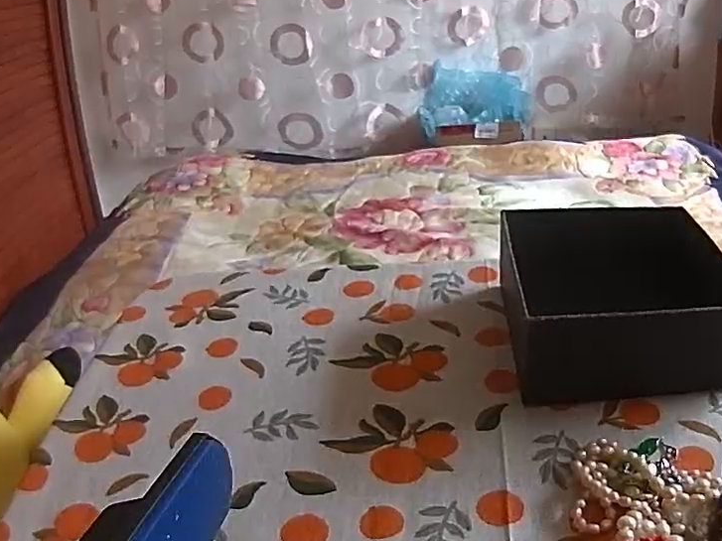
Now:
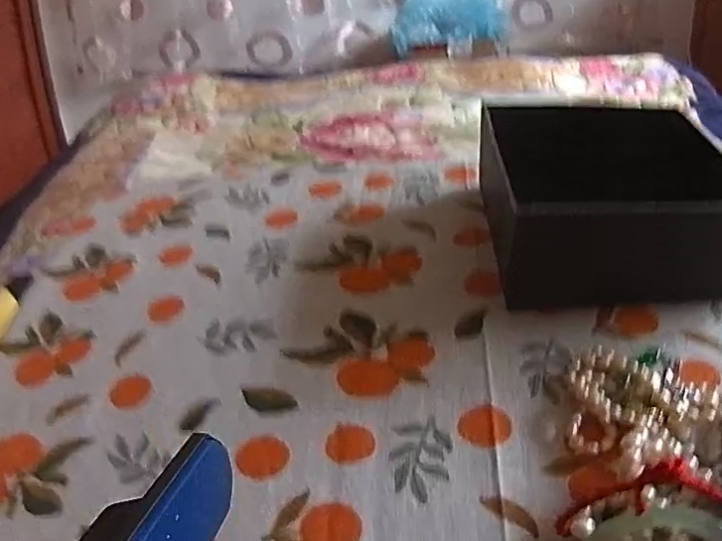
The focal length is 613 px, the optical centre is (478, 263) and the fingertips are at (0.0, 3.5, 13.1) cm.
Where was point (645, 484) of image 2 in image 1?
out of view
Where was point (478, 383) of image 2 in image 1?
[495, 471]
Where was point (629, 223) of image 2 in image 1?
[632, 328]
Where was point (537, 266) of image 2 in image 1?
[550, 363]
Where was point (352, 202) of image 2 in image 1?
[383, 301]
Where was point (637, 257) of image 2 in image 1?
[639, 356]
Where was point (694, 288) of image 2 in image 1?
[692, 381]
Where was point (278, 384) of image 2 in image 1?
[318, 470]
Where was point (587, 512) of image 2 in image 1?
out of view
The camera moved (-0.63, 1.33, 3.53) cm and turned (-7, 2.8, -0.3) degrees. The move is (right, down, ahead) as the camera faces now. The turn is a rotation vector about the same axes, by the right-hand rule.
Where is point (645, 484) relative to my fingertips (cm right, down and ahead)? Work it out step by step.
Match in image 1: out of view, so can't triangulate
Estimated depth: about 16.0 cm
Right of the camera: about 4.7 cm
Down from the camera: about 6.2 cm
Offset = (right, down, depth) - fingertips = (4.7, 6.2, 16.0) - (0.0, 3.5, 13.1) = (4.7, 2.7, 2.9) cm
Is that point where the fingertips would close? no
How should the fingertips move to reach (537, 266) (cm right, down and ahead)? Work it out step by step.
Match in image 1: (550, 363)
Lens distortion: too large to triangulate
Estimated depth: about 27.5 cm
Right of the camera = (x - centre x) * depth / focal length = (537 - 478) * 27.5 / 613 = 2.6 cm
Down from the camera = (y - centre y) * depth / focal length = (266 - 263) * 27.5 / 613 = 0.1 cm
Offset = (right, down, depth) - fingertips = (2.6, 0.1, 27.5) - (0.0, 3.5, 13.1) = (2.6, -3.4, 14.4) cm
Is that point where the fingertips would close? no
